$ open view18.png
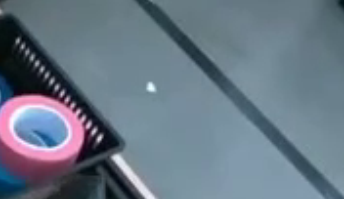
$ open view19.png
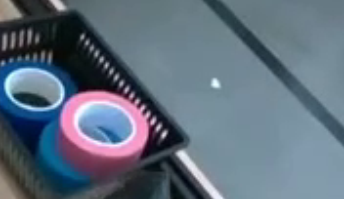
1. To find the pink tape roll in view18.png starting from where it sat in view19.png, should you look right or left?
left
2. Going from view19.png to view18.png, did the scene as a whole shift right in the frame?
no
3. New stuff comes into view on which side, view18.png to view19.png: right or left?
left
